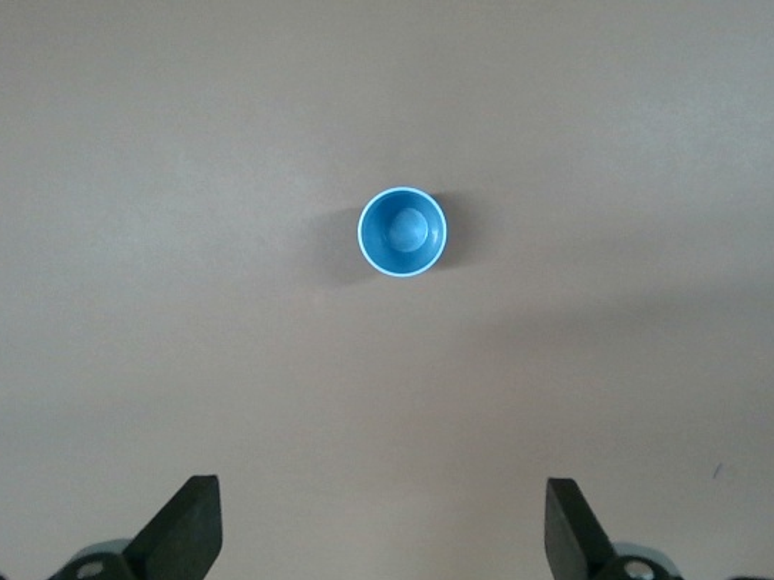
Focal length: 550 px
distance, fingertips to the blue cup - 43 centimeters
